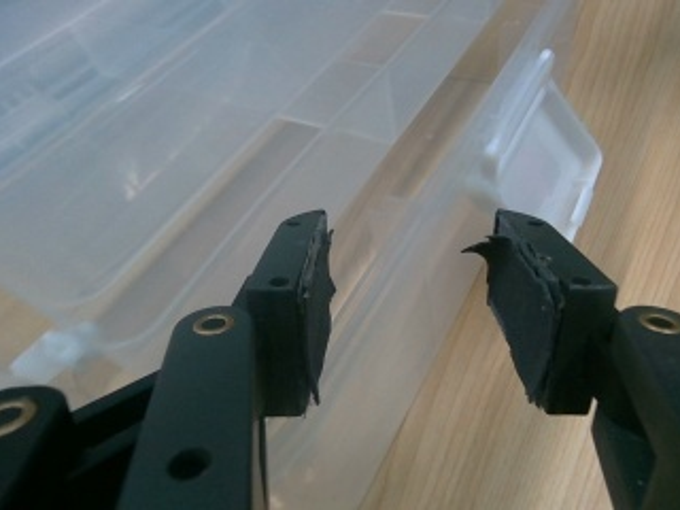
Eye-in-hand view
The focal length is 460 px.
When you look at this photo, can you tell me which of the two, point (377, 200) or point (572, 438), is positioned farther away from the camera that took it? point (377, 200)
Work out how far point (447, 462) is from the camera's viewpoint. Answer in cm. 18.1 centimeters
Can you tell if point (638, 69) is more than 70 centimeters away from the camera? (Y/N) N
